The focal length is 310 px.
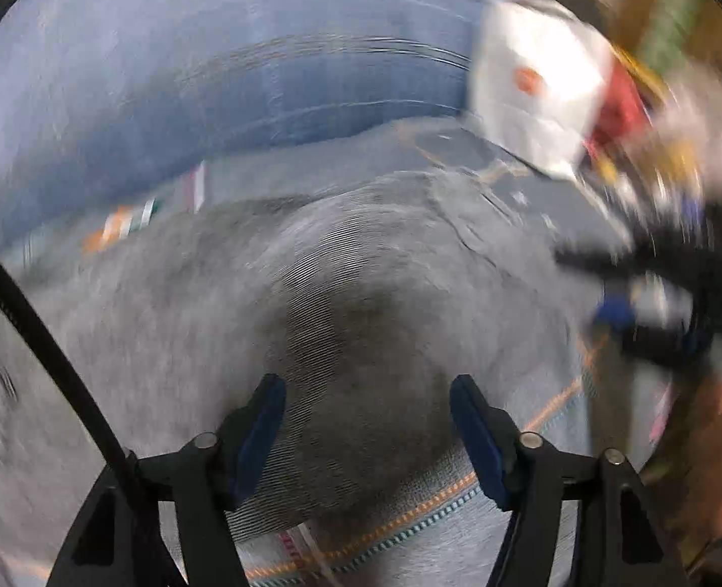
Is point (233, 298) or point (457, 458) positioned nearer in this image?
point (457, 458)

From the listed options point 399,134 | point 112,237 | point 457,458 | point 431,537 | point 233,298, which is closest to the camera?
point 431,537

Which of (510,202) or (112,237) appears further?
(510,202)

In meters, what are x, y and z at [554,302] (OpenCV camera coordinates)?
(0.145, 0.006, 0.202)

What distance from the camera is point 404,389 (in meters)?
0.16

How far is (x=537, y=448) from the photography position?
0.218 ft

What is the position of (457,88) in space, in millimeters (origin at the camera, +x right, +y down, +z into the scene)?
(131, -281, 343)

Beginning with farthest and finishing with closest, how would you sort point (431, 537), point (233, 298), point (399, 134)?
1. point (399, 134)
2. point (233, 298)
3. point (431, 537)

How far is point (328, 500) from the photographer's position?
0.13 metres

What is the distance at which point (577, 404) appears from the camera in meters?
0.16

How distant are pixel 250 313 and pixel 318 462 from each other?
0.293 feet

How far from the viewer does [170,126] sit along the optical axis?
22.4 centimetres

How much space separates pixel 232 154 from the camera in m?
0.28

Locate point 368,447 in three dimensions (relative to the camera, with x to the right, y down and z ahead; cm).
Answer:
(0.4, 7.7, 14.2)

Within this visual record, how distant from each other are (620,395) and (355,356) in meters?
0.21

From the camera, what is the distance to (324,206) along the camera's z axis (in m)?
0.22

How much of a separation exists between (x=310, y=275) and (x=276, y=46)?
0.789ft

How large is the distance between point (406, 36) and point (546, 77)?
167mm

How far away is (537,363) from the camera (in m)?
0.18

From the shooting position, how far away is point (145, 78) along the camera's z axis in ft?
0.59

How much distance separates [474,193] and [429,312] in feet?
0.46

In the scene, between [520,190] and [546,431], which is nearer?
[546,431]

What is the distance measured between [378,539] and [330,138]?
0.36m
